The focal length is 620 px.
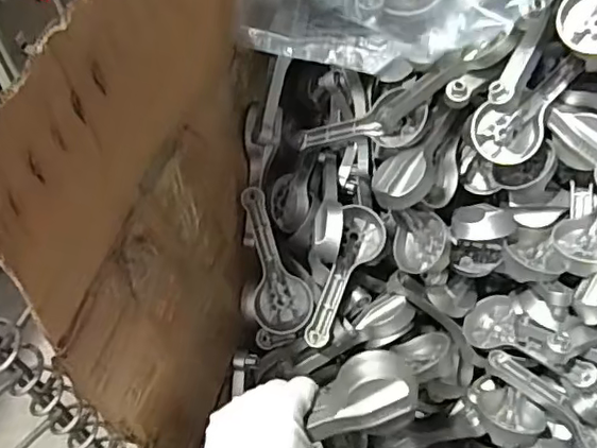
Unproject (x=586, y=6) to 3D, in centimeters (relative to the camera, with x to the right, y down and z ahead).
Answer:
(21.8, -16.4, 46.9)

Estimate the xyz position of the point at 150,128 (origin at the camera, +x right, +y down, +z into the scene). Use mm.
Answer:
(-103, -66, 432)

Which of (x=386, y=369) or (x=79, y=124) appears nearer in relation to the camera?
(x=79, y=124)

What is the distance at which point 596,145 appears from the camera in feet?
1.688

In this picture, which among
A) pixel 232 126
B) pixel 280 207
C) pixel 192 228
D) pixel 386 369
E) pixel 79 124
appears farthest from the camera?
pixel 280 207

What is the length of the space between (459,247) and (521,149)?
112mm

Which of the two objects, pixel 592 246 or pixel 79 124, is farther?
pixel 592 246

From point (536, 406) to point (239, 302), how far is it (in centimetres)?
28.6

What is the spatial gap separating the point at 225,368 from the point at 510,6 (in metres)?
0.395

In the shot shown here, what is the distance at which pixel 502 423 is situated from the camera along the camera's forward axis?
0.538m

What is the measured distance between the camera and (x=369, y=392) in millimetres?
431

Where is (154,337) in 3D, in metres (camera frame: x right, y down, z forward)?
(-0.108, 0.085, 0.466)

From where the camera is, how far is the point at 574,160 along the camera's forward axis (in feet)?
1.784

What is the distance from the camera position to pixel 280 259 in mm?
595

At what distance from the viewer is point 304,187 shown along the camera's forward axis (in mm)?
641

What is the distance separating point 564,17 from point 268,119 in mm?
253

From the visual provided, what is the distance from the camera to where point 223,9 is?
502 millimetres

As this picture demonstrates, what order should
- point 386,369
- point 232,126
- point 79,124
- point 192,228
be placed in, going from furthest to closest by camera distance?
point 232,126 → point 192,228 → point 386,369 → point 79,124

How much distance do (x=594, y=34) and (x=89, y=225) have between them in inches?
15.18

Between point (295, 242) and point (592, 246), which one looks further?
point (295, 242)

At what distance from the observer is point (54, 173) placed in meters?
0.336

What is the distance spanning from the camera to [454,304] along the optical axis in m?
0.585

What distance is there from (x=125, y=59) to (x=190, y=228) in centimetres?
15.9
